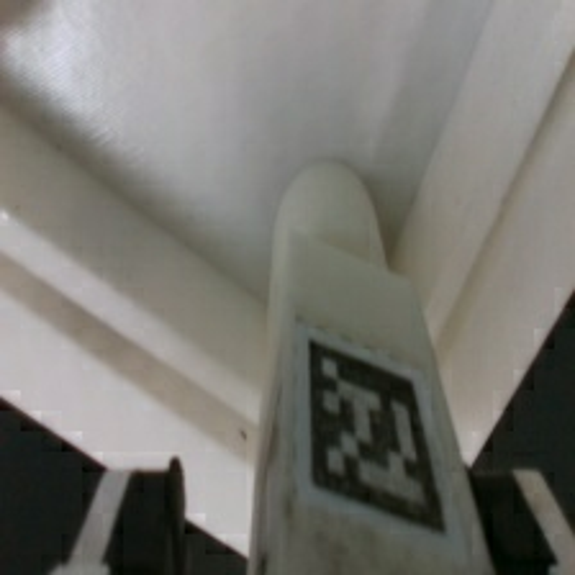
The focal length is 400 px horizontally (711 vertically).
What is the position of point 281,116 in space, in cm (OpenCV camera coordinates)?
(-0.3, -2.7, 11.5)

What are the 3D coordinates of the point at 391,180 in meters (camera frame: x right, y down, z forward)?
(0.030, -0.017, 0.120)

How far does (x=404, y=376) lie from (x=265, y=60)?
6.2cm

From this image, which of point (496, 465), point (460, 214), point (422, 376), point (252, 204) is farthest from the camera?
point (496, 465)

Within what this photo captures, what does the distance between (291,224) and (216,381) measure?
0.106 ft

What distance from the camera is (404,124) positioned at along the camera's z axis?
0.379 feet

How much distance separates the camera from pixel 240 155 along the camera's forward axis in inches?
4.65

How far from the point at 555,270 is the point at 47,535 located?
19.1 centimetres

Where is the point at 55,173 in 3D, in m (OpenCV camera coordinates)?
(-0.065, -0.017, 0.112)

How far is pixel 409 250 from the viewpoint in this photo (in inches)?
4.70

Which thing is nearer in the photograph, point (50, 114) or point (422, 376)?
point (422, 376)

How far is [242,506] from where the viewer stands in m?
0.125

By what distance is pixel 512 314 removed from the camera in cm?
10.3

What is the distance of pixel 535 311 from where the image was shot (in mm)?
103

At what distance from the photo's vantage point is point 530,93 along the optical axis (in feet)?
0.293

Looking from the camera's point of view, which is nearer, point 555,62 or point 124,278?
point 555,62

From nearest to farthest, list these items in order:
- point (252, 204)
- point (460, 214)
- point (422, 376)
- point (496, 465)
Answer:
point (422, 376)
point (460, 214)
point (252, 204)
point (496, 465)

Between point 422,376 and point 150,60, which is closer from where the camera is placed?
point 422,376

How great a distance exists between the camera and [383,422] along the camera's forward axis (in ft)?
0.231

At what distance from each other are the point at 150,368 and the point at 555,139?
10.4 cm

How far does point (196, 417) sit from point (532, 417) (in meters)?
0.122

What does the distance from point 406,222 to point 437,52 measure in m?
0.028

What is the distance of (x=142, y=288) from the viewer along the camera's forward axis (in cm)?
11.0
